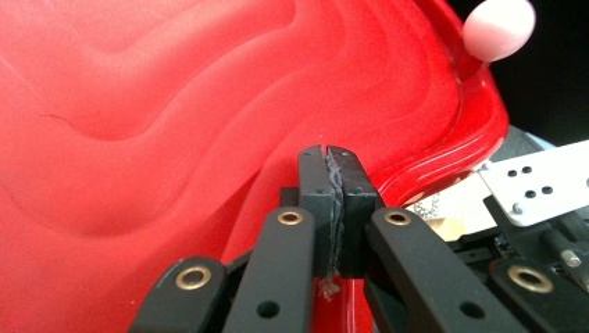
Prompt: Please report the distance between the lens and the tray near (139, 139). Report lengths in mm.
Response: 132 mm

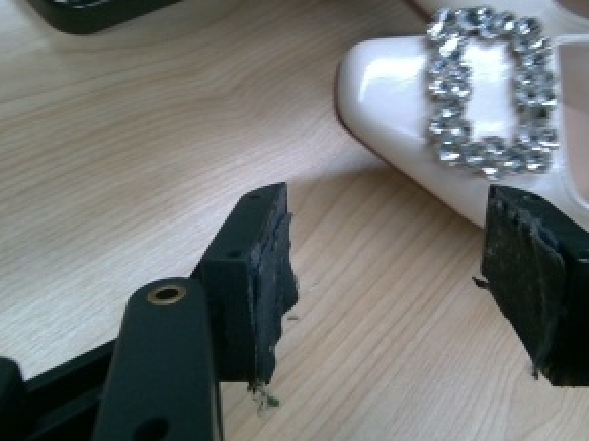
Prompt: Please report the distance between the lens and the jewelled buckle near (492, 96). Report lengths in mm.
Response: 139 mm

